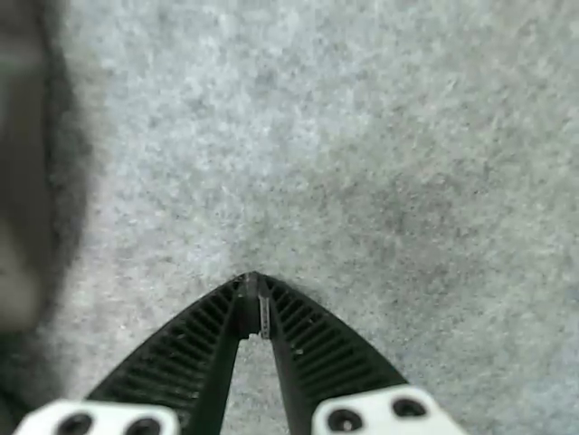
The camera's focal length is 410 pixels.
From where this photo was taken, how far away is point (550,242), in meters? 0.117 m.
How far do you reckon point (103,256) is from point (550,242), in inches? 5.0 in.
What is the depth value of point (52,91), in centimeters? 10.0 cm.
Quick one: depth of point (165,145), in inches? 4.2 in.
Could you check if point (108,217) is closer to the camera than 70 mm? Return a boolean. False
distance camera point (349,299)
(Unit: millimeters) 123 mm.
